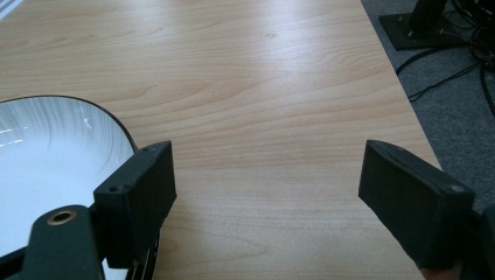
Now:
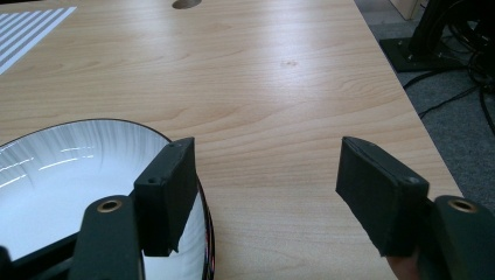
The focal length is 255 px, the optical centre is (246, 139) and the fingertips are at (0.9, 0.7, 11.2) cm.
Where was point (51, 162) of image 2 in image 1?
out of view
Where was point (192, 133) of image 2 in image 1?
[157, 112]
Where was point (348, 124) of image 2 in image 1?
[327, 99]
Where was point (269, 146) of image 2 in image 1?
[239, 124]
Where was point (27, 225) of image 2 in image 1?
out of view
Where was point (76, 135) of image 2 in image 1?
[19, 114]
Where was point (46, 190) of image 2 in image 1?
out of view
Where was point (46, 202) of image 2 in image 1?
out of view
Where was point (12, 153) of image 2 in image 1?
out of view
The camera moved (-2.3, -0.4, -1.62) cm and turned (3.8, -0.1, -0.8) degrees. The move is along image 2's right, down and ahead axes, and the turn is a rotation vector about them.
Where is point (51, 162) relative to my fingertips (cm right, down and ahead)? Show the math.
In image 1: out of view, so can't triangulate
Estimated depth ≈ 17.0 cm
Right of the camera ≈ -13.2 cm
Down from the camera ≈ 1.6 cm
From the fingertips = (right, down, depth) - fingertips = (-13.2, 1.6, 17.0) - (0.9, 0.7, 11.2) = (-14.1, 0.9, 5.8) cm
Is that point where the fingertips would close? no
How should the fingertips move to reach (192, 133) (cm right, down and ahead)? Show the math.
In image 1: (157, 112)
Lens distortion: small
With the camera's turn undone = (157, 112) rotated by (-3.8, 0.1, 0.8) degrees = (158, 128)
Parallax in x = 158 - 192 = -34 px
Pixels from centre = 158 - 246 = -88 px
Depth = (focal length × move right - pixels from centre × move ahead) / parallax = (255 × (-2.3) - (-88) × (-1.62)) / (-34) = (-586.5 - 142.56) / (-34) = -729.06 / (-34) = 21.4 cm
Right of the camera = (x - centre x) × depth / focal length = (192 - 246) × 21.4 / 255 = -4.5 cm
Down from the camera = (y - centre y) × depth / focal length = (133 - 139) × 21.4 / 255 = -0.5 cm
From the fingertips = (right, down, depth) - fingertips = (-4.5, -0.5, 21.4) - (0.9, 0.7, 11.2) = (-5.4, -1.2, 10.2) cm
Is that point where the fingertips would close? no
